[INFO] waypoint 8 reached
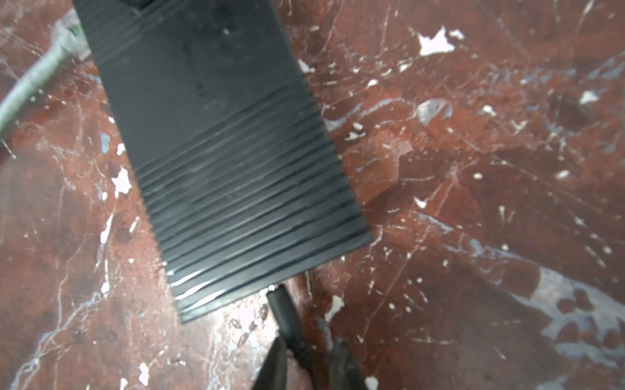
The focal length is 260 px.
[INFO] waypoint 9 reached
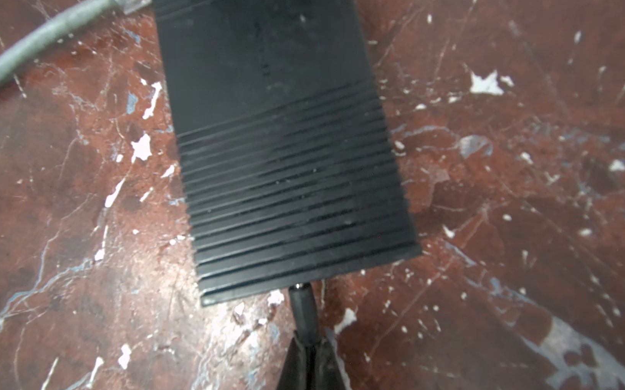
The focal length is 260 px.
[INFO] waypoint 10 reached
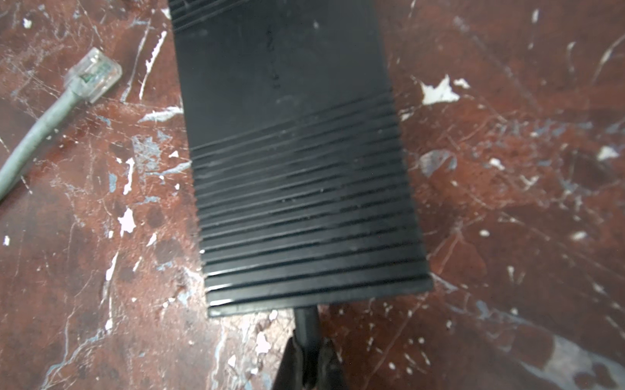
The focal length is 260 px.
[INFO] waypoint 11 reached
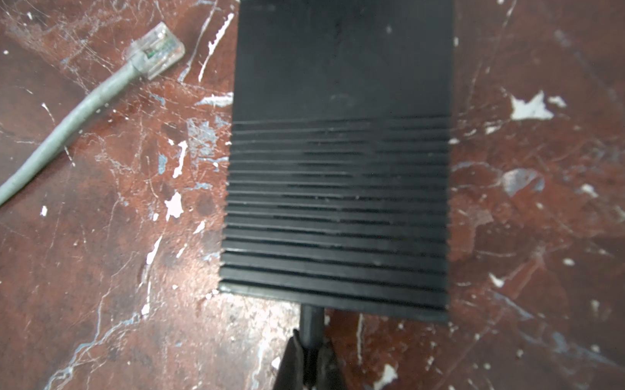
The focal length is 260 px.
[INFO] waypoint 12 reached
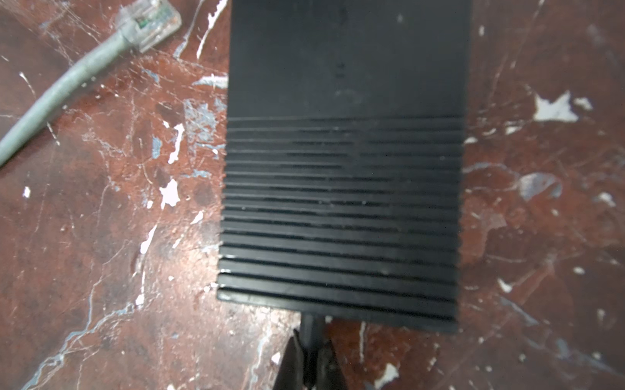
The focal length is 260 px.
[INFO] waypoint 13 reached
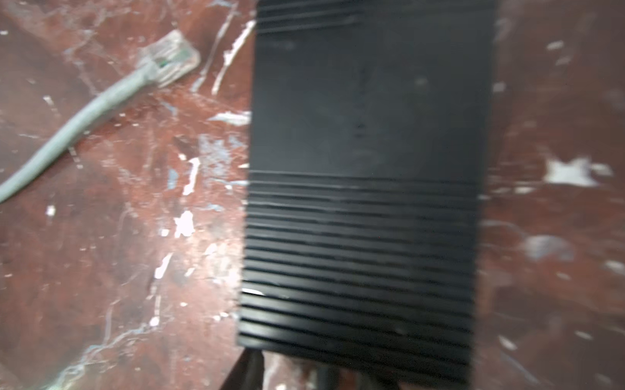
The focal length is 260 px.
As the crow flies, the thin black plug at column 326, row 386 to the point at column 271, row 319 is 4 cm.
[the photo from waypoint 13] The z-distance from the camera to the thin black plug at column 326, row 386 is 10 cm.
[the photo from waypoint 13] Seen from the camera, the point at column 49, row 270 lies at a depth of 13 cm.
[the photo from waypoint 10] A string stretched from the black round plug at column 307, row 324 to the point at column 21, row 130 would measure 18 cm.
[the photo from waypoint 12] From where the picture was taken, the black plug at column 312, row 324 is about 8 cm away.
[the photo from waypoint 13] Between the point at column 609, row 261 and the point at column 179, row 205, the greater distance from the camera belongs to the point at column 179, row 205.
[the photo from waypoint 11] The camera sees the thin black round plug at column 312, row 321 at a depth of 8 cm.
